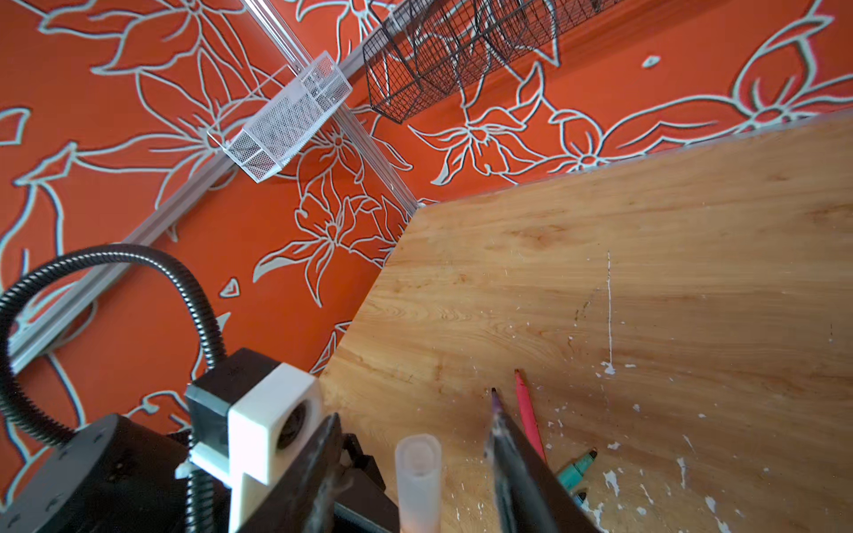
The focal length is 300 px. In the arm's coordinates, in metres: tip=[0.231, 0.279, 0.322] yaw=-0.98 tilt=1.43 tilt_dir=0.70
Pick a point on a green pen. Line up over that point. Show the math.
Green pen: at (577, 466)
Going straight down, the gripper lands at: (438, 445)
Error right in the picture ≈ -0.015 m (measured in the arm's xy plane; from this camera angle, the point appears right of the landing spot)
Error up in the picture ≈ 0.076 m (measured in the arm's xy plane; from this camera angle, the point appears below the landing spot)
Picture right, in the arm's axes = (cos(yaw), sin(yaw)) = (cos(-0.98), sin(-0.98)) = (0.557, -0.830)
Picture up, in the arm's axes = (-sin(yaw), cos(yaw)) = (0.830, 0.557)
Move = error right * picture right + error up * picture up = -0.015 * (0.557, -0.830) + 0.076 * (0.830, 0.557) = (0.055, 0.055) m
New position = tip + move = (0.231, 0.279) + (0.055, 0.055) = (0.286, 0.334) m
Distance to move = sqrt(0.055^2 + 0.055^2) = 0.078 m
Lined up already (within 0.02 m)? 0.078 >= 0.02, so no
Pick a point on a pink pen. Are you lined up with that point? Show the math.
Pink pen: at (525, 415)
Going straight down, the gripper lands at: (438, 445)
Error right in the picture ≈ -0.051 m (measured in the arm's xy plane; from this camera angle, the point appears right of the landing spot)
Error up in the picture ≈ 0.136 m
Picture right, in the arm's axes = (cos(yaw), sin(yaw)) = (cos(-0.98), sin(-0.98)) = (0.557, -0.830)
Picture up, in the arm's axes = (-sin(yaw), cos(yaw)) = (0.830, 0.557)
Move = error right * picture right + error up * picture up = -0.051 * (0.557, -0.830) + 0.136 * (0.830, 0.557) = (0.084, 0.118) m
New position = tip + move = (0.231, 0.279) + (0.084, 0.118) = (0.315, 0.397) m
Distance to move = sqrt(0.084^2 + 0.118^2) = 0.145 m
Lined up (within 0.02 m)? 0.145 >= 0.02, so no
